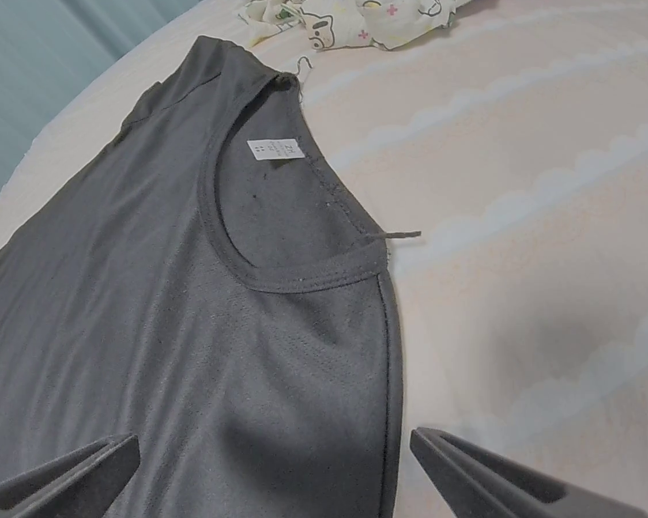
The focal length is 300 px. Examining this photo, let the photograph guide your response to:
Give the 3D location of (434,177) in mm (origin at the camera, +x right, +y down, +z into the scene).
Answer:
(56, -41, 149)

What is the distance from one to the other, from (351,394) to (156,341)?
10.8 centimetres

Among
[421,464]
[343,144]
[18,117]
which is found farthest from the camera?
[18,117]

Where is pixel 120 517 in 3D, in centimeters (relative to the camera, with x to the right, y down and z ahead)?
(-9.5, 12.7, 9.2)

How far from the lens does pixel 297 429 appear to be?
10.0 centimetres

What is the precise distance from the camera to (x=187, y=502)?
0.303ft

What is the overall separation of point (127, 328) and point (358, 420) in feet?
0.47

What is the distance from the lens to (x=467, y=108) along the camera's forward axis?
166 millimetres

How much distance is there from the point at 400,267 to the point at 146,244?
0.17 meters

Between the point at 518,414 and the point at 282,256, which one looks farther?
the point at 282,256

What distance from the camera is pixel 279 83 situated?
0.734 ft

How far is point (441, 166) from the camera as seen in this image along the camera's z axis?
0.15m

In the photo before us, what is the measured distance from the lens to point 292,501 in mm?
86

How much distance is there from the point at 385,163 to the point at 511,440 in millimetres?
140

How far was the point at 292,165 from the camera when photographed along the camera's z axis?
0.18 meters

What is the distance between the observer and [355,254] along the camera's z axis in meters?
0.13

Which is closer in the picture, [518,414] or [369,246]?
[518,414]

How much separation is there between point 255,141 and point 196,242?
0.07 metres

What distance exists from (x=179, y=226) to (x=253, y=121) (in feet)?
0.32

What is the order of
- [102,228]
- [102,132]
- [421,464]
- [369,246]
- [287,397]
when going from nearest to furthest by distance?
[421,464]
[287,397]
[369,246]
[102,228]
[102,132]

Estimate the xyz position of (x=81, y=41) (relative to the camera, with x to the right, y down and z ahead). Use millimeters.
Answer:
(-1076, -1087, 946)

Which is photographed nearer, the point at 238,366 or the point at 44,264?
the point at 238,366

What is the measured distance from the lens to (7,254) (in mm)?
312
